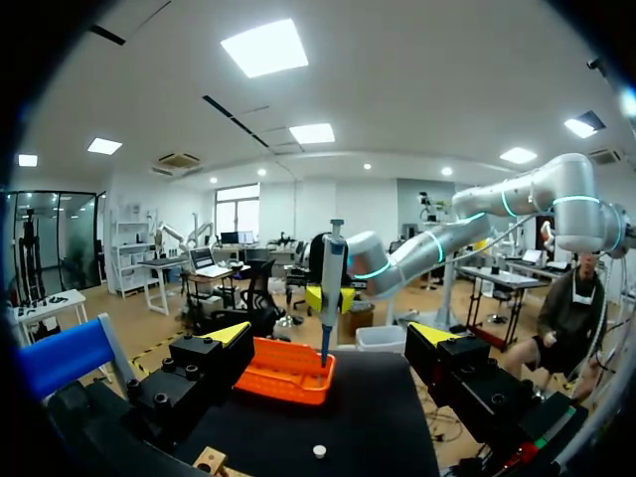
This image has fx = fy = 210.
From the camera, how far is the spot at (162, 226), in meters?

2.04 m

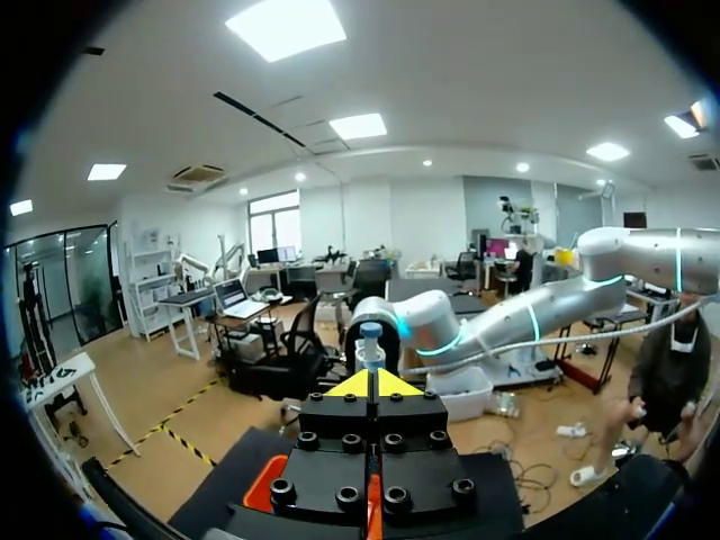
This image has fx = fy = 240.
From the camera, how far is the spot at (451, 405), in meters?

1.33 m

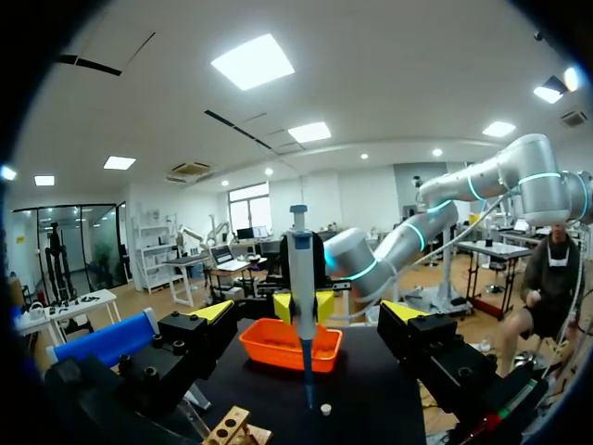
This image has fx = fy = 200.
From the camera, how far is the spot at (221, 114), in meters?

1.98 m

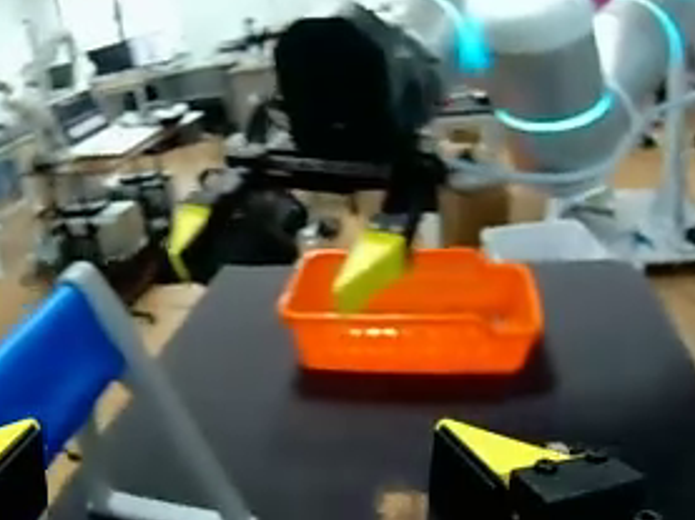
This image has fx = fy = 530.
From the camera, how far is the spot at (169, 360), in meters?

0.67 m

